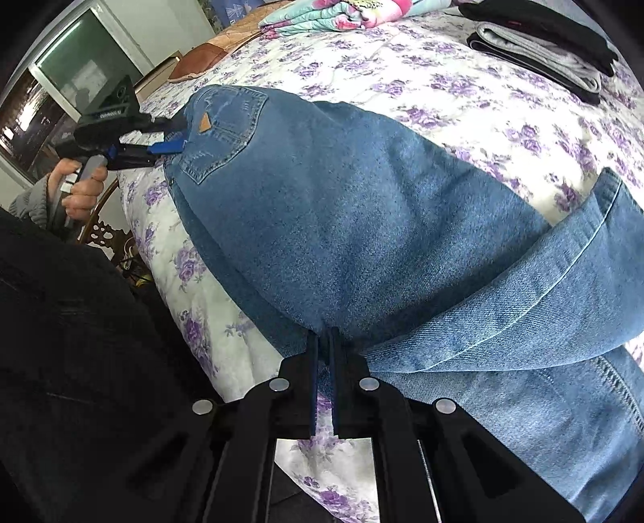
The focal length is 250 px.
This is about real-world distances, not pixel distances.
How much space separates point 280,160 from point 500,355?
0.174 m

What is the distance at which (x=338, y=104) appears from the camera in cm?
16.4

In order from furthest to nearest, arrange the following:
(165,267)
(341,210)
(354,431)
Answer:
(165,267), (341,210), (354,431)

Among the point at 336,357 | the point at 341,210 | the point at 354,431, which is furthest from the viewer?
the point at 341,210

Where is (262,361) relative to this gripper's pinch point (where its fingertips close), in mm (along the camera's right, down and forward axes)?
(-37, 15, 6)

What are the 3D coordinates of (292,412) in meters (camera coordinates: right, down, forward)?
(-0.010, 0.043, 0.067)

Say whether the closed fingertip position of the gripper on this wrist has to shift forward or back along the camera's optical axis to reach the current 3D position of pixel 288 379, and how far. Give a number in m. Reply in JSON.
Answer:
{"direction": "back", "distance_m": 0.048}

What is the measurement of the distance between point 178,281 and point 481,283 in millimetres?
226

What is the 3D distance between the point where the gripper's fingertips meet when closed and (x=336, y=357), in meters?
0.036

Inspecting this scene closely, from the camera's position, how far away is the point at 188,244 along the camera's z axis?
0.203 meters

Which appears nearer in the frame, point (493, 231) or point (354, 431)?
point (354, 431)

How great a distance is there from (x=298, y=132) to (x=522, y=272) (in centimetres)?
16.8

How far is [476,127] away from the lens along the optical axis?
0.522ft

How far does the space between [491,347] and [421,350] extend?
1.33 inches

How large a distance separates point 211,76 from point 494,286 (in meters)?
0.689

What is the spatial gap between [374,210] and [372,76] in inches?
9.60

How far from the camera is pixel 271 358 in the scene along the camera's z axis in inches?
5.25

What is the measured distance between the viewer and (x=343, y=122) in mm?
152

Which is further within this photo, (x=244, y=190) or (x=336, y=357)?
(x=244, y=190)

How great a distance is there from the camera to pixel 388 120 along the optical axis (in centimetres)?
14.7

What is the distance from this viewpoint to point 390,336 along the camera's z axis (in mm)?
111

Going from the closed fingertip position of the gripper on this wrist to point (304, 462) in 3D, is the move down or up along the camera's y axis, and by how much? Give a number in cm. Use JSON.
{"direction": "down", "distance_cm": 6.6}

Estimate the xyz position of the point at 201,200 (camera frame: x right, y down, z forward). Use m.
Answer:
(-0.098, -0.058, 0.175)

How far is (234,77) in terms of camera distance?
1.162 feet

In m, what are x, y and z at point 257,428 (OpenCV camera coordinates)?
(-0.018, 0.041, 0.055)

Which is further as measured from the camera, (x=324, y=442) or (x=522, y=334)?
(x=324, y=442)

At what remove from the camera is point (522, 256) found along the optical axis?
9.3 cm
